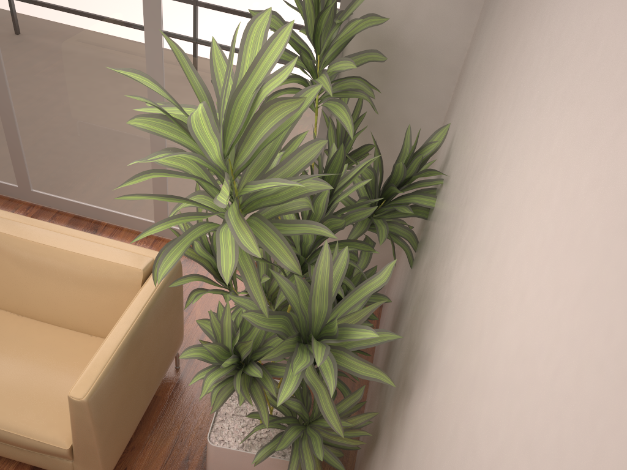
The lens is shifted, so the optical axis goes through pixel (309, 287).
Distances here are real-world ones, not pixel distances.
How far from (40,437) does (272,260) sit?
1.94m

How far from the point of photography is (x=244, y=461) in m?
2.45

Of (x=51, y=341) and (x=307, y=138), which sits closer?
(x=51, y=341)

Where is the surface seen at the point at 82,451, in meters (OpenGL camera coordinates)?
(-0.91, -0.66, -2.17)

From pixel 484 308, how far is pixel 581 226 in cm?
40

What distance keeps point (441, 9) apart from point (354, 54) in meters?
0.53

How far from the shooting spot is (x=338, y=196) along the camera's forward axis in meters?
2.09

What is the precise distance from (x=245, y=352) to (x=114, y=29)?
2.14 metres

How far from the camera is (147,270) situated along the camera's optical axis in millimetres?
2427

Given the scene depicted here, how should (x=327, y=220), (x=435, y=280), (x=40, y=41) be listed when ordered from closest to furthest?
(x=435, y=280) → (x=327, y=220) → (x=40, y=41)

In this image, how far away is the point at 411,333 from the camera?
6.61 feet

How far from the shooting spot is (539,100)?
43.7 inches

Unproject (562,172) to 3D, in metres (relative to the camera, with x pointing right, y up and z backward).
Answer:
(0.40, 0.18, -0.86)

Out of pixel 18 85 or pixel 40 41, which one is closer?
pixel 40 41

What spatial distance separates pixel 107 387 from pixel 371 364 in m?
1.07

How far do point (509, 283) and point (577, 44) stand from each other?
44 centimetres

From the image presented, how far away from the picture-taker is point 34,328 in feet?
8.49

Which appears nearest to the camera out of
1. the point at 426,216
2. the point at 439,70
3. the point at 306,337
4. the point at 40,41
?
the point at 306,337

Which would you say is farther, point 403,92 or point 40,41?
point 40,41

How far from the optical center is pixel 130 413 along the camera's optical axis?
2391 millimetres

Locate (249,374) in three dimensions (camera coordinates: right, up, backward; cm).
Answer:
(-21, -30, -185)

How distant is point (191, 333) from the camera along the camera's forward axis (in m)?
3.25

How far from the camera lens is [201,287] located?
355cm
